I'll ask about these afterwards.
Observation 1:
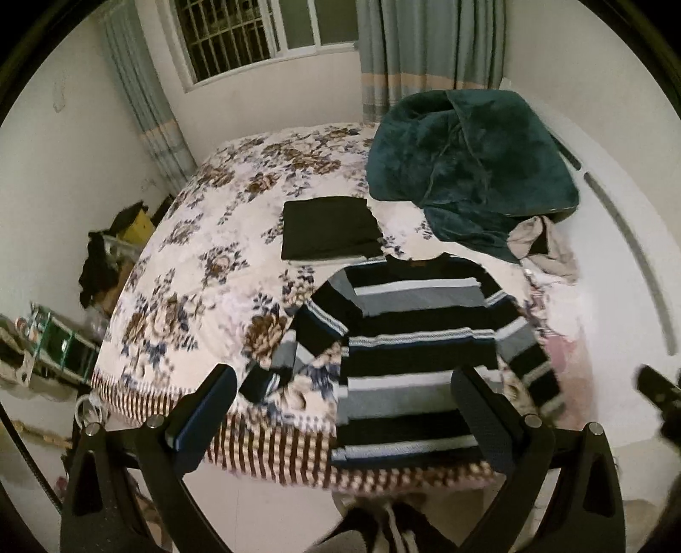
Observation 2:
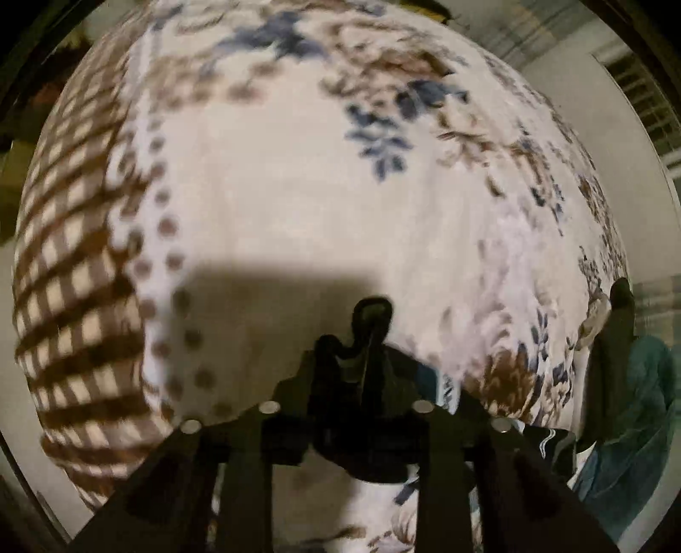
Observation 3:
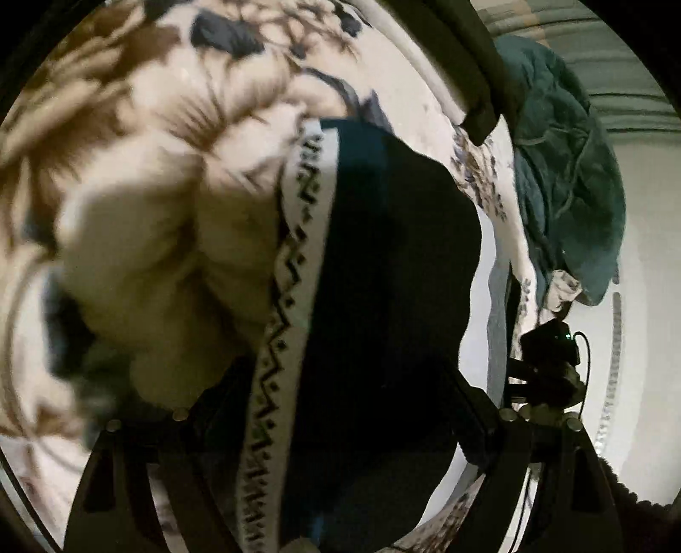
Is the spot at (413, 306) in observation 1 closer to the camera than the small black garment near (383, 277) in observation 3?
No.

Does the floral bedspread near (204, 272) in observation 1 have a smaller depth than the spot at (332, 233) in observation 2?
No.

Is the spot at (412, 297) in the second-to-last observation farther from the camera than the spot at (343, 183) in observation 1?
No.

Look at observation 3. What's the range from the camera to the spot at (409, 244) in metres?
0.10 m.

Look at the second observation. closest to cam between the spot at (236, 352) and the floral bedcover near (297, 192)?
The spot at (236, 352).

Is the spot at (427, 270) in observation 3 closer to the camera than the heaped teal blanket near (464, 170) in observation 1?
Yes.

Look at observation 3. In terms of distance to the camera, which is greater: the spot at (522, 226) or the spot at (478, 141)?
The spot at (522, 226).

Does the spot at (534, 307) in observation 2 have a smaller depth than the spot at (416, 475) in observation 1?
Yes.

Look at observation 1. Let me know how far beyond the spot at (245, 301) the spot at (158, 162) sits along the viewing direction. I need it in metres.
0.89 m.

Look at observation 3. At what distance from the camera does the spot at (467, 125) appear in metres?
0.26 m.

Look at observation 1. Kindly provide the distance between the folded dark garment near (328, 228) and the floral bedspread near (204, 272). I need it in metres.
0.47 m.

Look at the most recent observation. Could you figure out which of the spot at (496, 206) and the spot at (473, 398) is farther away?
The spot at (496, 206).

